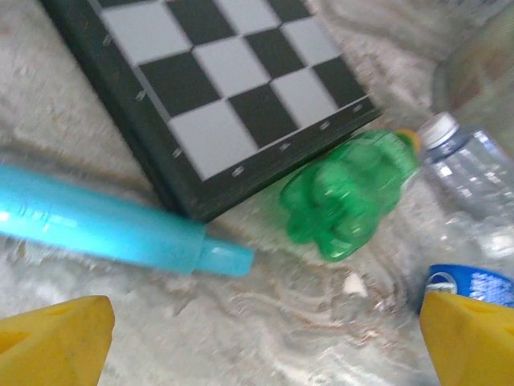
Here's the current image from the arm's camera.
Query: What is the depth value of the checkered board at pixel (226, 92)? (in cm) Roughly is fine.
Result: 20 cm
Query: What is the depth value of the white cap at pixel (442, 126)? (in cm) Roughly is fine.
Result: 28 cm
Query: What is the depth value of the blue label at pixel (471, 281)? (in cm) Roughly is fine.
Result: 22 cm
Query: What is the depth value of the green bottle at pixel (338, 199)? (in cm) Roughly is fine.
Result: 18 cm
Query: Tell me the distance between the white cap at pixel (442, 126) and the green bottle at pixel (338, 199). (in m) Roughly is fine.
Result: 0.17 m
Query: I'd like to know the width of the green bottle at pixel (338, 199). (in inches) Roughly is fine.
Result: 2 in
